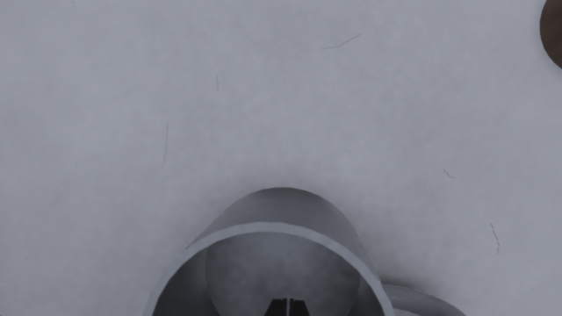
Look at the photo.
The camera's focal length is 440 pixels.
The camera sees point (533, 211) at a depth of 0.216 metres.
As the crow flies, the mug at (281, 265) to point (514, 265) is 0.115 metres.
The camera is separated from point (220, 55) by 0.220 metres.
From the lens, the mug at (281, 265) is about 0.221 metres away.
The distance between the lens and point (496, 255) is 0.218 metres.
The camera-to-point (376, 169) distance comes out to 0.219 metres.
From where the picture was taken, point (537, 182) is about 0.215 metres away.
